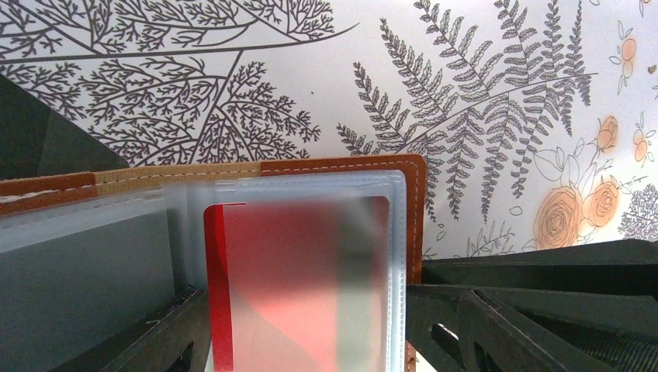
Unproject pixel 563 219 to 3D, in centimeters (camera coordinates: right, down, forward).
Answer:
(12.2, 1.8, 17.4)

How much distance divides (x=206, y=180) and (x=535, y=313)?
0.094m

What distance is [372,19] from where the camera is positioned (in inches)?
4.36

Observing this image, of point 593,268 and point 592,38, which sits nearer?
point 593,268

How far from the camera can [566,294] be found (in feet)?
0.296

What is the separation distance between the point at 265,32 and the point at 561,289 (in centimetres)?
12.2

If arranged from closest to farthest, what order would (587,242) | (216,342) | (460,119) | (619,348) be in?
(619,348) < (216,342) < (460,119) < (587,242)

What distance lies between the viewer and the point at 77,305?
0.081 m

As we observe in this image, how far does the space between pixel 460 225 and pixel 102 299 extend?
0.128m

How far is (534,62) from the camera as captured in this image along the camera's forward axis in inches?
5.77

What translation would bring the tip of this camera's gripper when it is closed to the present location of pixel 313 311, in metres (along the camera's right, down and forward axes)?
(-0.007, 0.004, 0.006)

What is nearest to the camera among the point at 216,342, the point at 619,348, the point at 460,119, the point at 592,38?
the point at 619,348

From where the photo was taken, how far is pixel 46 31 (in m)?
0.077

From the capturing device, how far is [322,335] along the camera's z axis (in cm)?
10.4

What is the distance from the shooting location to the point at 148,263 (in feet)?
0.288

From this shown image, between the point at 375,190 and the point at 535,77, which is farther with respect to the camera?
the point at 535,77

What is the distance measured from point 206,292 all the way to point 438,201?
0.092 meters

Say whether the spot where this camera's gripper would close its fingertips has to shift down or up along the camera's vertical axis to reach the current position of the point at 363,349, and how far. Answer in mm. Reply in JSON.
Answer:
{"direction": "down", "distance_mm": 19}

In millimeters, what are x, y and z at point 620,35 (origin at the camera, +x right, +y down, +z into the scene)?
(148, -77, 170)

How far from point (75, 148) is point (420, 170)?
104 mm

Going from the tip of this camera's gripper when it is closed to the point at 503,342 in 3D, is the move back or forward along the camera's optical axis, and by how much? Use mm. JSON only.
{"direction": "back", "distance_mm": 26}

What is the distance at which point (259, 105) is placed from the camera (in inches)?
3.93

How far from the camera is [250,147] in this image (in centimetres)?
10.0

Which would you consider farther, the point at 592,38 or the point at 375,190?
the point at 592,38

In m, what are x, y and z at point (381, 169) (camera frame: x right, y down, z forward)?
(0.018, -0.005, 0.116)

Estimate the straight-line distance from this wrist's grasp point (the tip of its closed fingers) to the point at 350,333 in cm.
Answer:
1.8

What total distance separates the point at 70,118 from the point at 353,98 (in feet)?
0.259
